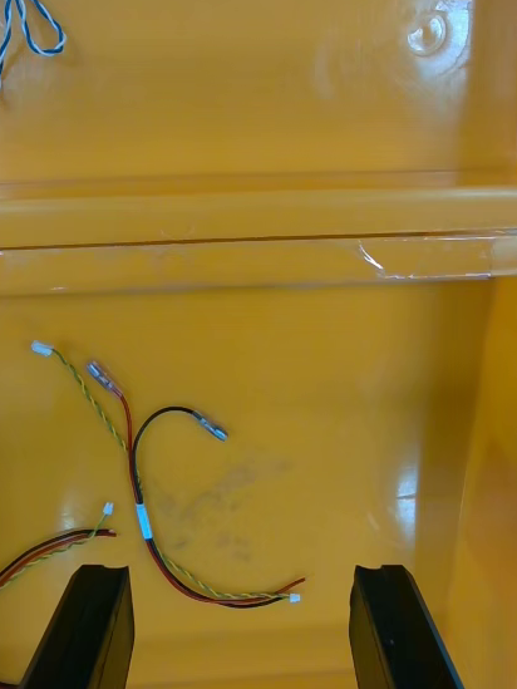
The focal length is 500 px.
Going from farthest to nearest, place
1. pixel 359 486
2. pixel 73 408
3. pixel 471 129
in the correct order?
pixel 359 486 > pixel 73 408 > pixel 471 129

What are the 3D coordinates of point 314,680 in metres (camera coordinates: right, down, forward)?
(0.036, 0.218, 0.320)

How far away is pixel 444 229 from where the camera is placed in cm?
16.8

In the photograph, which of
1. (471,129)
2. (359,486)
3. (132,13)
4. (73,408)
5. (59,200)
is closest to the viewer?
(59,200)

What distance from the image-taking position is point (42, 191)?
0.20 metres

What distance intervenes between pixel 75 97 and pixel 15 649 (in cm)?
31.1

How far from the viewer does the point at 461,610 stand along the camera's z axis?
29.6 centimetres

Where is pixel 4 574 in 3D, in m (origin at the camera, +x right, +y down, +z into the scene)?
(-0.144, 0.131, 0.276)

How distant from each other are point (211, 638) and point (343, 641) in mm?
84

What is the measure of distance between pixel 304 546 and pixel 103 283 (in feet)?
0.66

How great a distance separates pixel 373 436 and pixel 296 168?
14.3cm

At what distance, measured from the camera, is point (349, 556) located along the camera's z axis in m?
0.29

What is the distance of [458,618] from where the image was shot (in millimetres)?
300

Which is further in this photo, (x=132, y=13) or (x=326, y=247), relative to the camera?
(x=132, y=13)

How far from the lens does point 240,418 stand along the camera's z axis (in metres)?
0.26

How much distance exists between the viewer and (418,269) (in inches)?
6.74

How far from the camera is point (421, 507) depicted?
11.25 inches

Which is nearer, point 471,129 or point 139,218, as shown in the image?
point 139,218

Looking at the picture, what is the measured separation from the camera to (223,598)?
29.5 centimetres

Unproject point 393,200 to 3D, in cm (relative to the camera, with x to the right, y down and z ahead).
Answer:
(4.4, -4.8, 16.4)

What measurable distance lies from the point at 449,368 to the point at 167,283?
162 mm

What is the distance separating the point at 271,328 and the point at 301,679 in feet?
0.79

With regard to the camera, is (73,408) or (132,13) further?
(73,408)
